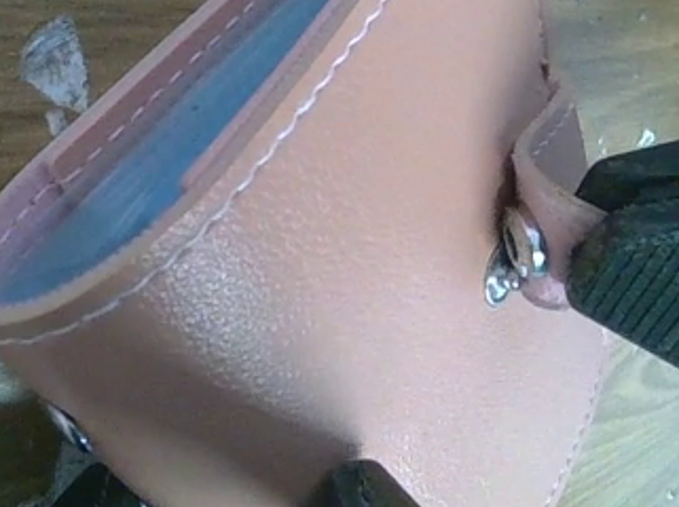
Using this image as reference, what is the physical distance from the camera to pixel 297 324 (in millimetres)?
81

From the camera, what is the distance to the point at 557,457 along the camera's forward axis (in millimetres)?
152

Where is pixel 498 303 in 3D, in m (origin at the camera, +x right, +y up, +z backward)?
(0.021, -0.006, -0.115)

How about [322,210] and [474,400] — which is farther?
[474,400]

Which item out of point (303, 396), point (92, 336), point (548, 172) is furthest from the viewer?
point (548, 172)

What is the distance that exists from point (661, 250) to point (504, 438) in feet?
0.16

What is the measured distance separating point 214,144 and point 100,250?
13 mm

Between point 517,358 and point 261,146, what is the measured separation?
6.8 cm

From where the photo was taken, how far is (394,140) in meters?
0.09

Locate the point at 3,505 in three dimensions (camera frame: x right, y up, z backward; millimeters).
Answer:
(-35, -26, -83)

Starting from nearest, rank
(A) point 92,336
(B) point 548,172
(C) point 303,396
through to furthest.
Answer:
(A) point 92,336 < (C) point 303,396 < (B) point 548,172

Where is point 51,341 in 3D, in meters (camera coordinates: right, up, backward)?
(-0.022, -0.007, -0.063)

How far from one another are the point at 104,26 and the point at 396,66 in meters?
0.03

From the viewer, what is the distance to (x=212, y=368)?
0.240 feet

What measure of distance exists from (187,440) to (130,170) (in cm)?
2.6

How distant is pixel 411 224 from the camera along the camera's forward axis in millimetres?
92

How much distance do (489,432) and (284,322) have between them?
2.20 inches

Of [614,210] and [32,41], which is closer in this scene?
[32,41]

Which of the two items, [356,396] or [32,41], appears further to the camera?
[356,396]

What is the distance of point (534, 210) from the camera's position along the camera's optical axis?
103 millimetres

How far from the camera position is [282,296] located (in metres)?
0.08

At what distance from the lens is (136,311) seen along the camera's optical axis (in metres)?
0.07

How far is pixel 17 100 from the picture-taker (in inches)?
2.85
